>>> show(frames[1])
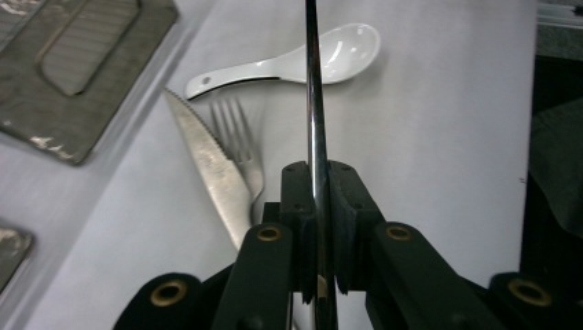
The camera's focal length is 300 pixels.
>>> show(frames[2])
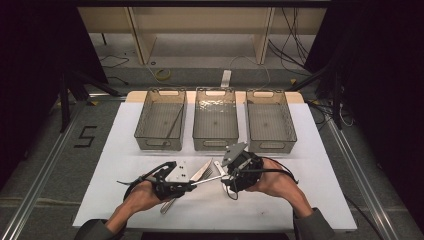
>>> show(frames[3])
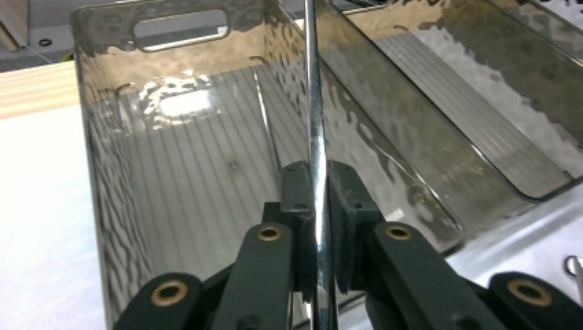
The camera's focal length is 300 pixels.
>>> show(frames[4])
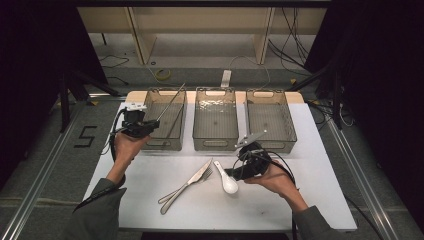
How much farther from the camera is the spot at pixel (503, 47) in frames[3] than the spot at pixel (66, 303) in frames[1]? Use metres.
0.118 m
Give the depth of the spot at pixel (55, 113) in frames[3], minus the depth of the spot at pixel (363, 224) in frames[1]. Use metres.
0.179 m
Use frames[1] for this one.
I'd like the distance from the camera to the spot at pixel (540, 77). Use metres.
0.238 m
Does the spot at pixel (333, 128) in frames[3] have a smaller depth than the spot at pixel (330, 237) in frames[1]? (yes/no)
no
